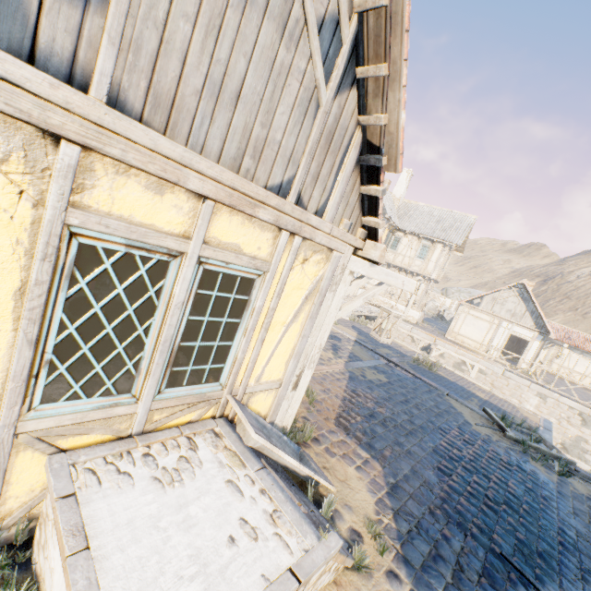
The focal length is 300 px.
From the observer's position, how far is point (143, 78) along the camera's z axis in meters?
1.74

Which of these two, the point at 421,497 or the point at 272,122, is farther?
the point at 421,497

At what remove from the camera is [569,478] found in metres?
6.83

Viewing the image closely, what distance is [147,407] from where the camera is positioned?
255 centimetres

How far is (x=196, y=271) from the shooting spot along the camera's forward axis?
2.42 metres

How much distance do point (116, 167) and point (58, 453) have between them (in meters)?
2.06

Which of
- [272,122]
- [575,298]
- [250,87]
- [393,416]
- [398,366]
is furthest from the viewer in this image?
[575,298]

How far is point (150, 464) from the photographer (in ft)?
7.79

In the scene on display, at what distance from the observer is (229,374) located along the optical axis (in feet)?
10.3

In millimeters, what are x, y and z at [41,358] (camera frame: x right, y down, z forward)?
(-1641, 408, 1906)

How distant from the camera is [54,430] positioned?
2.12 metres

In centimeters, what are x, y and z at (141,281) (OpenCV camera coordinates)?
(-112, -10, 215)

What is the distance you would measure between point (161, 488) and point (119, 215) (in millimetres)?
1988

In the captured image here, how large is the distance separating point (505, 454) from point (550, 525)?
2.07 metres

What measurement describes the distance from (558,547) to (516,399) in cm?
1740

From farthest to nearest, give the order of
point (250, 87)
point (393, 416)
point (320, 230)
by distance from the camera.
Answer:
point (393, 416)
point (320, 230)
point (250, 87)

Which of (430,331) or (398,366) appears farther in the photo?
(430,331)

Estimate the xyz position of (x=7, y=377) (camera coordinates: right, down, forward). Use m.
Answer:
(-1.77, 0.50, 1.82)

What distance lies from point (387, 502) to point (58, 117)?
5.09 m

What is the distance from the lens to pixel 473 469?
564 centimetres

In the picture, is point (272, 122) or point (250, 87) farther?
point (272, 122)

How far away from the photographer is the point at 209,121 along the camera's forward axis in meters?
2.08

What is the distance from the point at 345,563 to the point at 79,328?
3050 millimetres
